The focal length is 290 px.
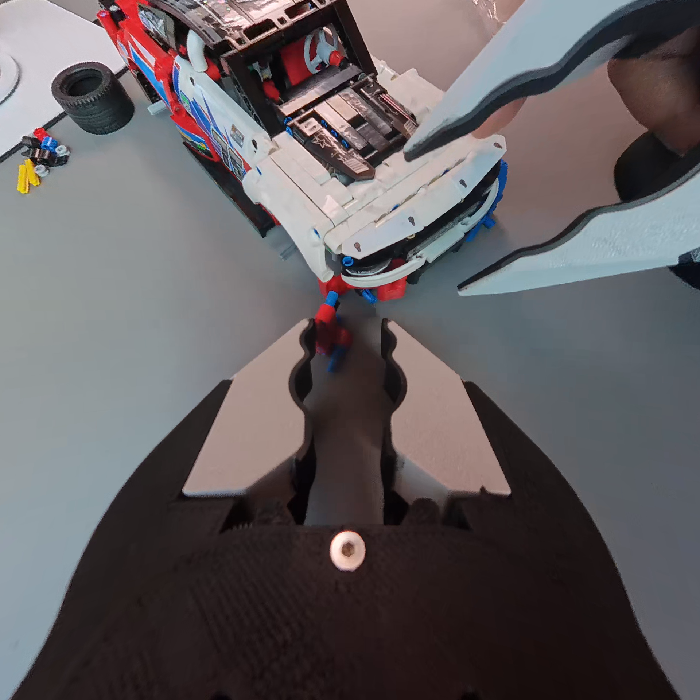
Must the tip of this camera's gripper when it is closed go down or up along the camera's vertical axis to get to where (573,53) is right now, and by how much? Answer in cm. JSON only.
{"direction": "up", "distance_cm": 6.8}

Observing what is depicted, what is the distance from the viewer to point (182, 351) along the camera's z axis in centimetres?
16.3

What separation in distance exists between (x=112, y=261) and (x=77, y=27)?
0.251 metres

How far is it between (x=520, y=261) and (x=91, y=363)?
215mm

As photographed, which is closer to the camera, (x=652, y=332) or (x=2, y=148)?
(x=652, y=332)

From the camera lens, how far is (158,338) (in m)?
0.166

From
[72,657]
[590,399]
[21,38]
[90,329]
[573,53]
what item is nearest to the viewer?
[72,657]

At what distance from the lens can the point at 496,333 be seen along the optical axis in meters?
0.161

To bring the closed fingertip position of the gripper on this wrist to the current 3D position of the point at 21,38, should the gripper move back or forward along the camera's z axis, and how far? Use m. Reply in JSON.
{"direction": "forward", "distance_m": 0.099}

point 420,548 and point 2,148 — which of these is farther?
point 2,148

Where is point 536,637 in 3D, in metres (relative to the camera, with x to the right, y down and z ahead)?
(0.026, 0.040, 0.041)

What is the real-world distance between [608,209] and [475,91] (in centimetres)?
5.5

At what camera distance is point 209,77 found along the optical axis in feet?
0.520

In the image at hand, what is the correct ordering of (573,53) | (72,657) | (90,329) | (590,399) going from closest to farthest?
(72,657) < (573,53) < (590,399) < (90,329)

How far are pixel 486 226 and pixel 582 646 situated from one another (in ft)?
0.628

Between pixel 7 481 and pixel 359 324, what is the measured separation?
19.2 cm

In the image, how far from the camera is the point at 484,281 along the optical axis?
0.116 meters

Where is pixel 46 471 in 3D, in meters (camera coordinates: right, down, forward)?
(-0.150, 0.060, 0.145)

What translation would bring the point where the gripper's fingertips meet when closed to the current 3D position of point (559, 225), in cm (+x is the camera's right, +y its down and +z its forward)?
(12.9, -6.2, 2.8)

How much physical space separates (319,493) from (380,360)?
0.073 m

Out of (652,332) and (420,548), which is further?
(652,332)

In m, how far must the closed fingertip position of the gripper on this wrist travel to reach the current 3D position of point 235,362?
0.067

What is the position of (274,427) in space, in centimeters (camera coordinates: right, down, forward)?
(-2.0, 2.0, 7.8)

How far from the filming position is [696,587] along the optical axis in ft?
0.402

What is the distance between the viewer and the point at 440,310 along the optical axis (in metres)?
0.166

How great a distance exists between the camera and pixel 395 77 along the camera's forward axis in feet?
0.516

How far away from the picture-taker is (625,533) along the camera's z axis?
5.11 inches
